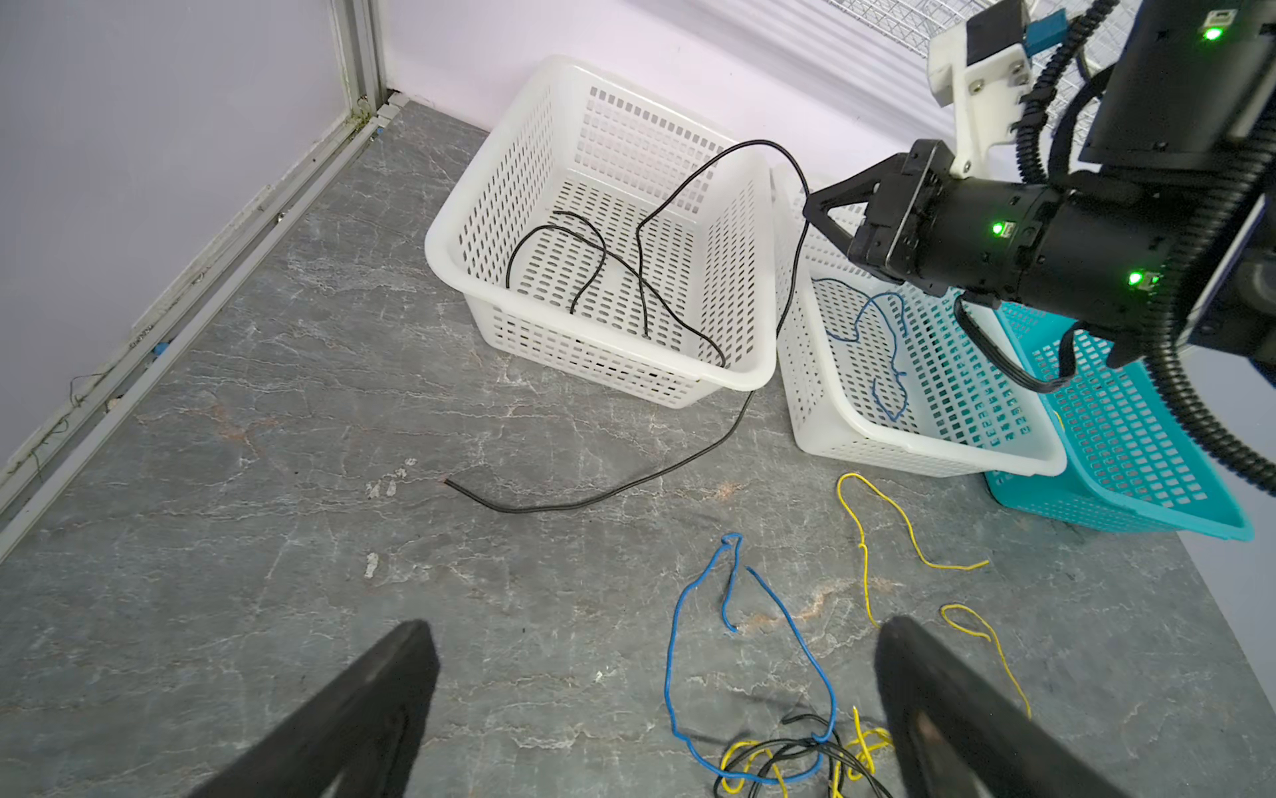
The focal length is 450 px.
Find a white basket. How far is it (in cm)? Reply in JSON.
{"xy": [591, 147], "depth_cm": 53.6}
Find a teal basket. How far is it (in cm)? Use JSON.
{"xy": [1140, 480], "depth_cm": 55.1}
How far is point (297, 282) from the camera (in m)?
0.366
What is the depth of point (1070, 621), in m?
0.461
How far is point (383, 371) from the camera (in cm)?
35.2
